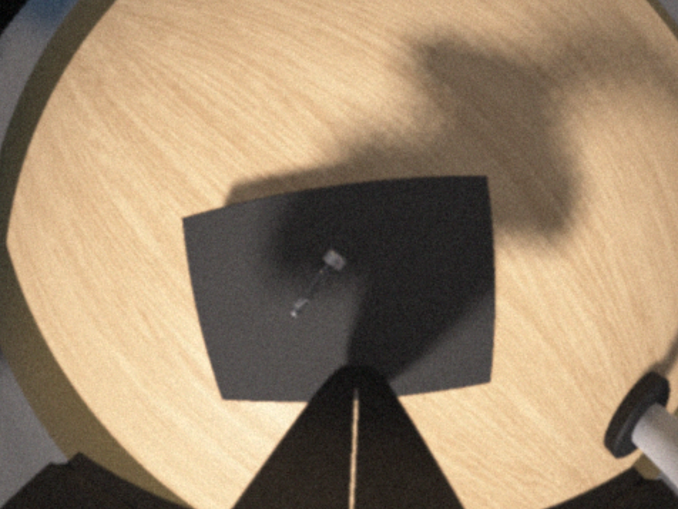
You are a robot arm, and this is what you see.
Check whether the end effector's approach axis comes within 2 inches of the box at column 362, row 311.
Answer: yes
depth from camera for the bolt
Answer: I'd estimate 3.8 inches.
How far apart sideways are the gripper tips and the bolt, and in what direction?
Answer: I'd say 0.5 inches left.
how much to nudge the hand left or right for the point at column 519, row 178
Answer: For the point at column 519, row 178: 3.3 inches right.
